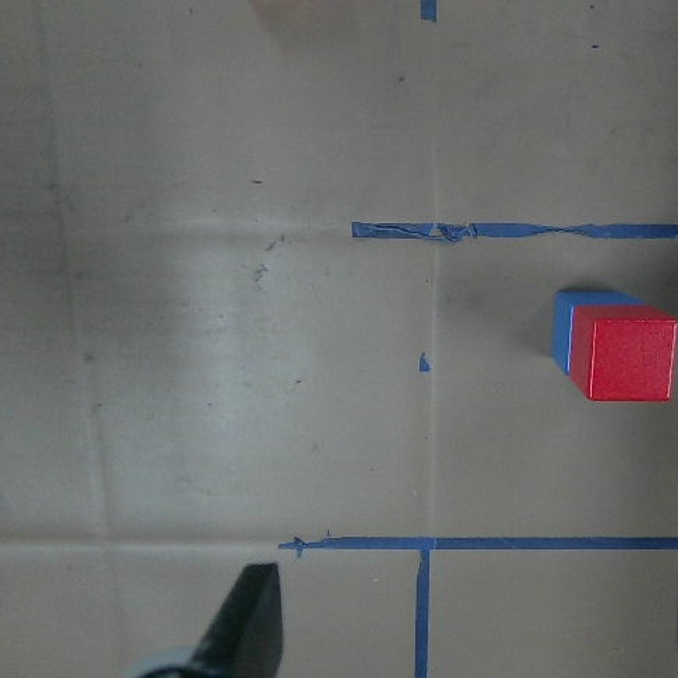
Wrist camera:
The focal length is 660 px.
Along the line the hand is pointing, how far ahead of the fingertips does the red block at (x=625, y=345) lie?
21.6 cm ahead.
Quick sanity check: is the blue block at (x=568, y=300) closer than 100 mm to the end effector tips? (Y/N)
N
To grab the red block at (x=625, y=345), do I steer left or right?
Right, as far as I can tell.
